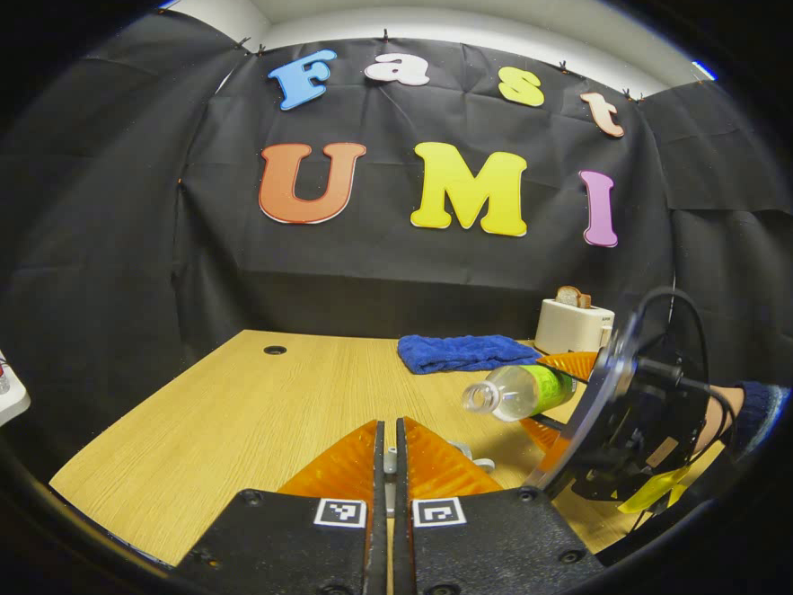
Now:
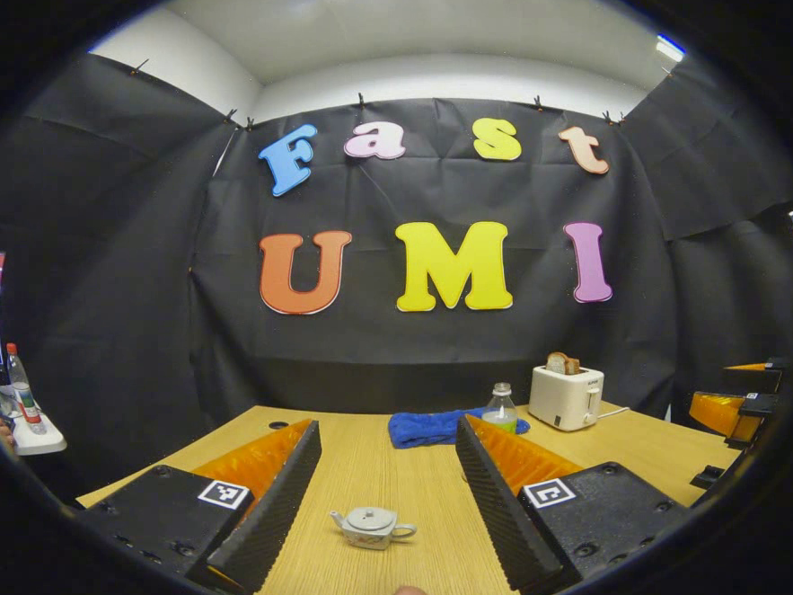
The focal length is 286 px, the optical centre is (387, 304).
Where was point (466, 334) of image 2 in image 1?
[479, 257]
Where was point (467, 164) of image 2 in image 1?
[491, 101]
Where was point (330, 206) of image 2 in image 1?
[344, 121]
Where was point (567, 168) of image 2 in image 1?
[585, 124]
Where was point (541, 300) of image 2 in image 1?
[553, 234]
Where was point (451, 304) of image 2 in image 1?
[466, 224]
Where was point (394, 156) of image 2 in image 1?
[417, 84]
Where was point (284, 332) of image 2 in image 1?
[282, 243]
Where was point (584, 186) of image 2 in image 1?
[599, 143]
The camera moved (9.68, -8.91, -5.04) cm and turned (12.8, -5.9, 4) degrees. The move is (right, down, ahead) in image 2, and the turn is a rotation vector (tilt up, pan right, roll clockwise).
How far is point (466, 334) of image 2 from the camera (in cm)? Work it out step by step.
In image 1: (479, 257)
Lens distortion: too large to triangulate
Estimated depth ~ 75.7 cm
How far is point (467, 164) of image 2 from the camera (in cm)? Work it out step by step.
In image 1: (491, 101)
Lens distortion: too large to triangulate
Estimated depth ~ 85.4 cm
